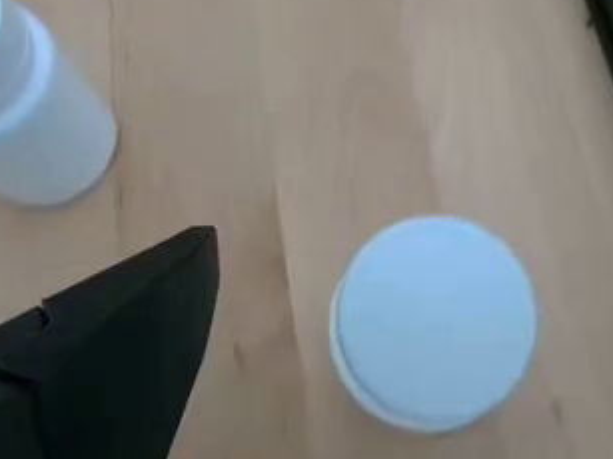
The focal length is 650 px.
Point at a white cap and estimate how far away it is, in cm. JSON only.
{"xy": [434, 316], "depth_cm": 12.7}
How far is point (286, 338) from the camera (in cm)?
19.3
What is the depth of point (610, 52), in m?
0.226
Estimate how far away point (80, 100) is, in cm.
17.7
